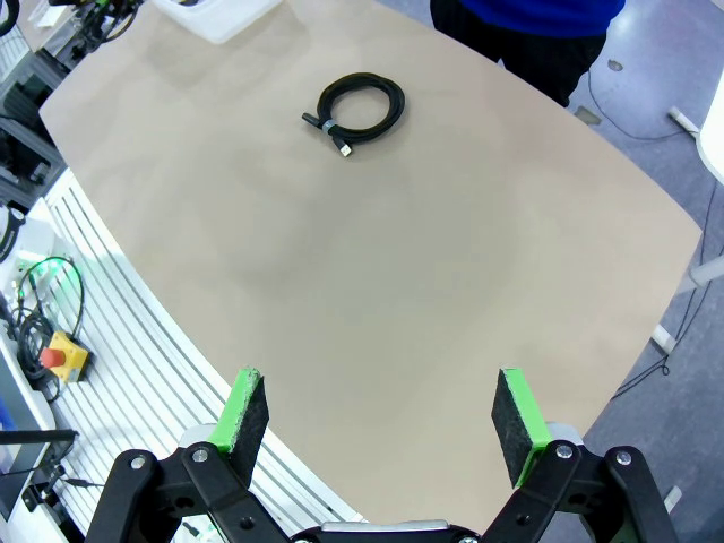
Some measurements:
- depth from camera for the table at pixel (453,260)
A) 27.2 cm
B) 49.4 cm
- B
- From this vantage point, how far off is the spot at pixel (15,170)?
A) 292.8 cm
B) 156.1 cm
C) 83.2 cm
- B
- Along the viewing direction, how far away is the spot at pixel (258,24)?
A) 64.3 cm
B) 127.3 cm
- A
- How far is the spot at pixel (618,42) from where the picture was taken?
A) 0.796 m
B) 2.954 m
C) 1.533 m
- C
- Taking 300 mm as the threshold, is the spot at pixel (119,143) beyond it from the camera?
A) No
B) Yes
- B
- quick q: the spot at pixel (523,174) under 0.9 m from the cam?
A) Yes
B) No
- A
